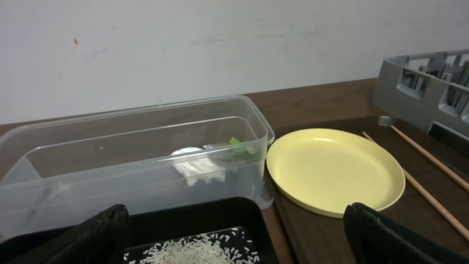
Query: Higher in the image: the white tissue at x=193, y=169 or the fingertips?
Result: the white tissue at x=193, y=169
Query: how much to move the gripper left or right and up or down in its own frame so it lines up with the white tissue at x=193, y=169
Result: left by 4.6 cm and down by 7.6 cm
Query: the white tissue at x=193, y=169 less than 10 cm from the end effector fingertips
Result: no
